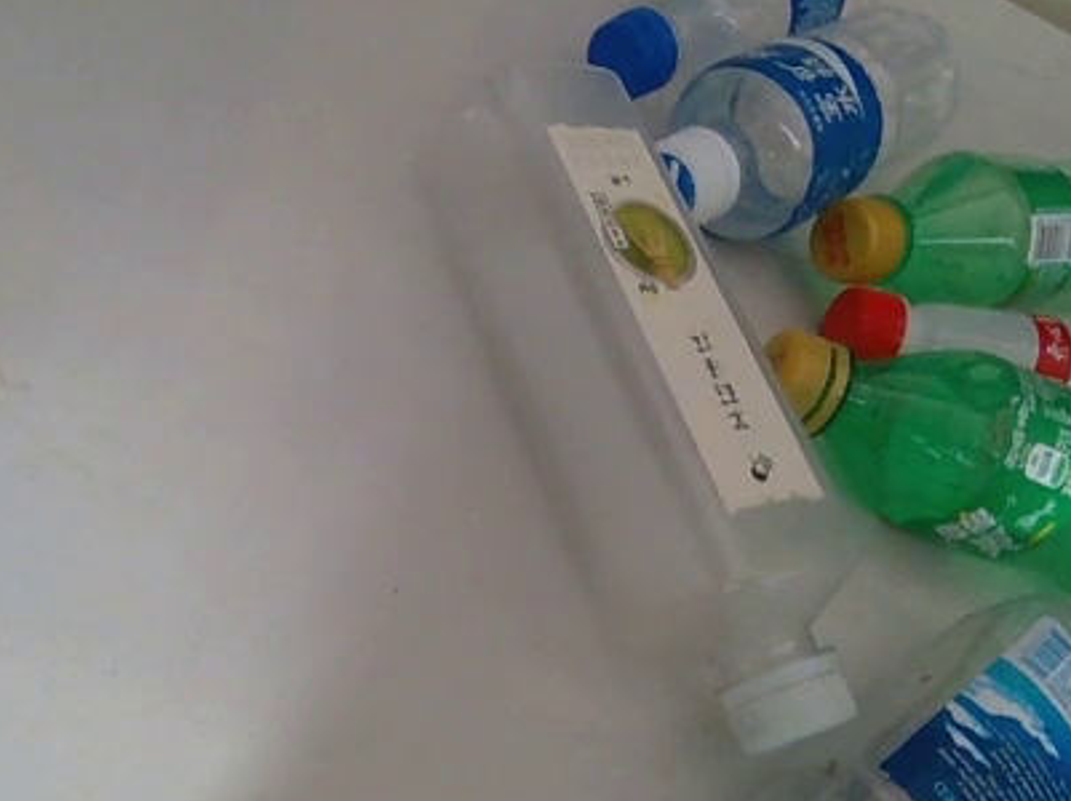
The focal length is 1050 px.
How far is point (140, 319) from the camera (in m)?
0.287
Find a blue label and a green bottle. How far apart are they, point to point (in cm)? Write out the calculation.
Blue label: at (834, 92), depth ≈ 34.9 cm
Green bottle: at (976, 230), depth ≈ 36.7 cm
Offset in the image plane ≈ 7.1 cm
Depth offset = 36.7 - 34.9 = 1.8 cm
Distance = √(offset in the image plane² + depth offset²) = √(7.1² + 1.8²) = 7.3 cm
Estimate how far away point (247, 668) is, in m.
0.253
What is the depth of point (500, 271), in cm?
30.9
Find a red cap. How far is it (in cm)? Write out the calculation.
Position in the image: (864, 319)
Edges: (826, 311), (903, 333)
Apparent span = √((903 - 826)² + (333 - 311)²) = 80 px
Real span ≈ 2.8 cm
Depth = focal length · real span / apparent span = 1050 · 2.8 / 80 = 36.8 cm
